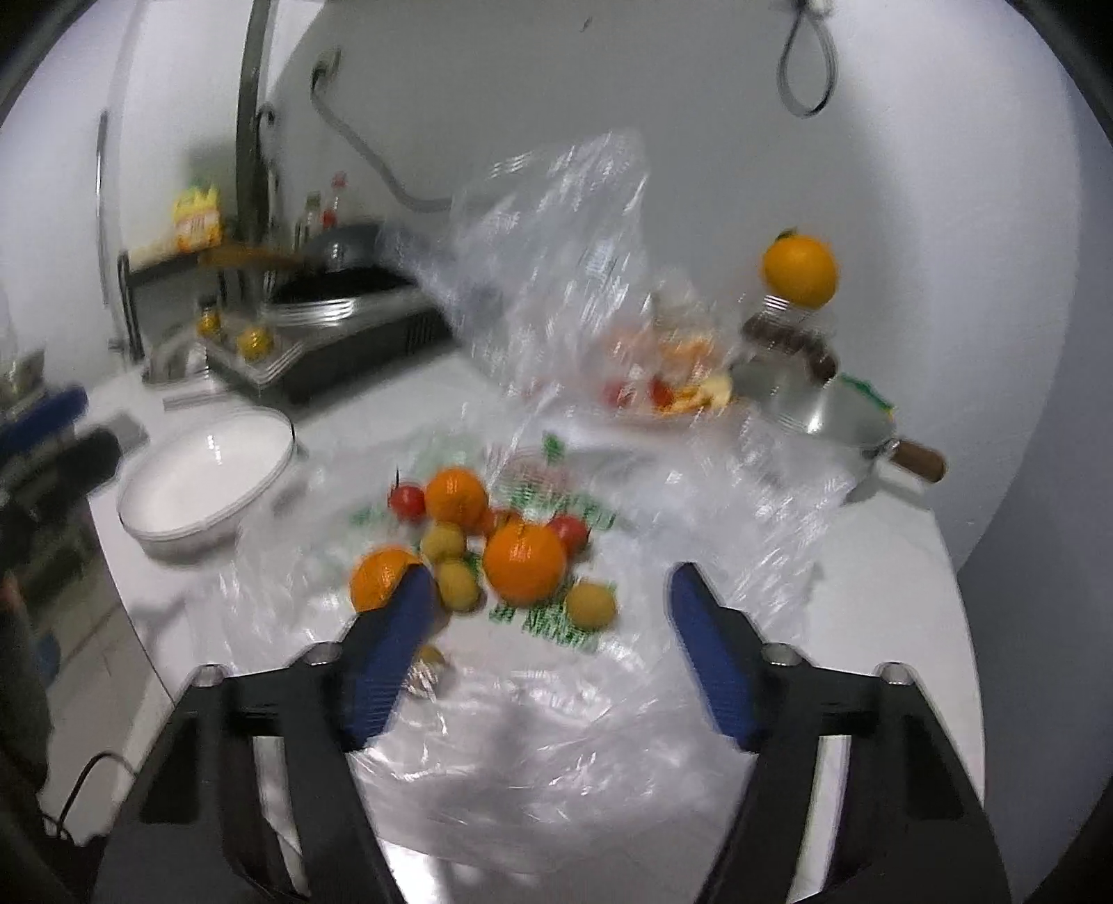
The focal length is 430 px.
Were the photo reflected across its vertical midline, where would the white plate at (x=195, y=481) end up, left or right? Right.
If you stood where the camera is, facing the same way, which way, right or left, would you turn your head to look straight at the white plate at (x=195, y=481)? Left.
